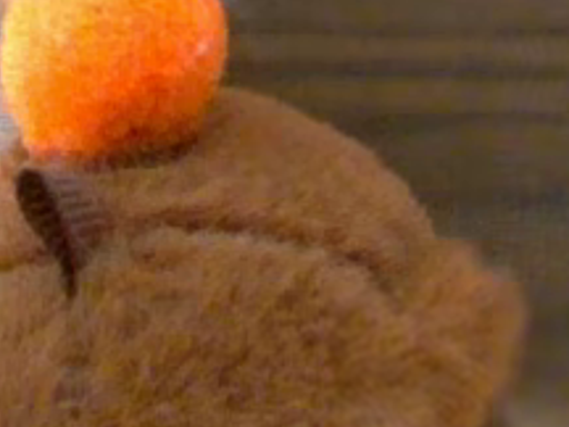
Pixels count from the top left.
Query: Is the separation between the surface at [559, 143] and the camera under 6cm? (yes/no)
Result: no
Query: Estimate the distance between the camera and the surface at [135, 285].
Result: 7.6cm
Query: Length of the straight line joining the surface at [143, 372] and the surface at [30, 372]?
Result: 1.0cm
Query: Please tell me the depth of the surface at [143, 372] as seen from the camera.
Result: 7.2cm
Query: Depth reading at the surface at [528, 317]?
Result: 12.3cm
